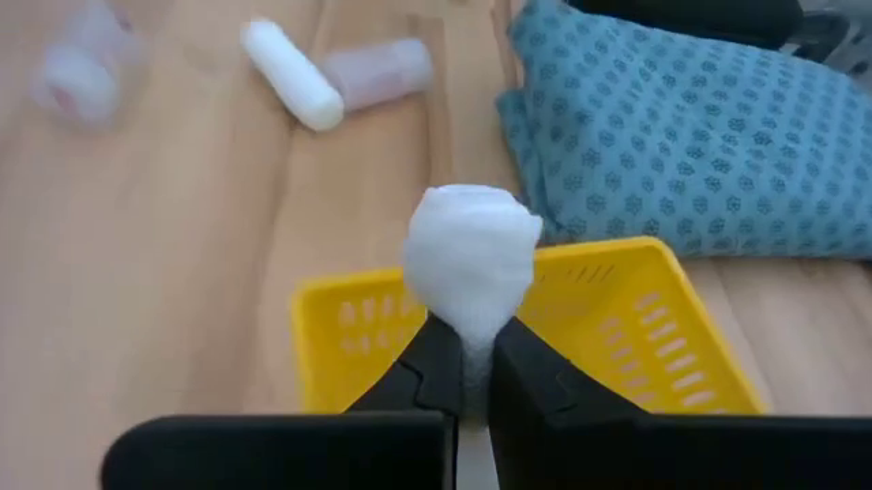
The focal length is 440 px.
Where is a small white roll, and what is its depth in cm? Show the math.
Pixel: (309, 97)
Endpoints: (276, 89), (308, 60)
Size in pixels = √((308 − 276)² + (89 − 60)²) = 43 px
Real size ≈ 2.5 cm
Distance = focal length × real size / size in pixels = 440 × 2.5 / 43 = 25.6 cm
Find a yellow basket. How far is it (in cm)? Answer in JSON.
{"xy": [613, 308], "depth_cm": 20.3}
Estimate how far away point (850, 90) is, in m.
0.29
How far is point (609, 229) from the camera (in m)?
0.21
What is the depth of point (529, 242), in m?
0.09
